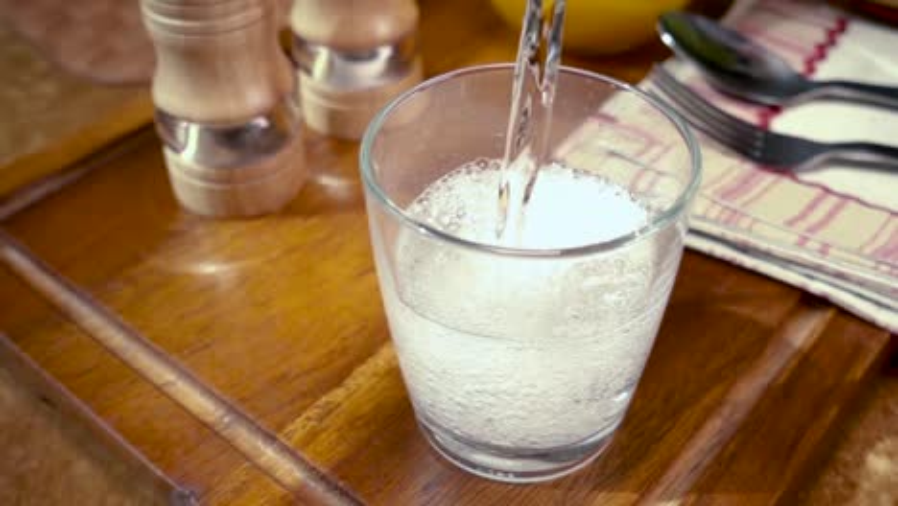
Q1. how long is the glass base actually, not in the image
A) 4.8cm
B) 2.4cm
C) 9.5cm
A1. A

Q2. How much length does the glass rim have?
A) 12.6cm
B) 8.6cm
C) 18.5cm
A2. B

Q3. How wide is the clear glass tumbler, for grasping purposes?
A) 2.2cm
B) 4.2cm
C) 7.9cm
A3. C

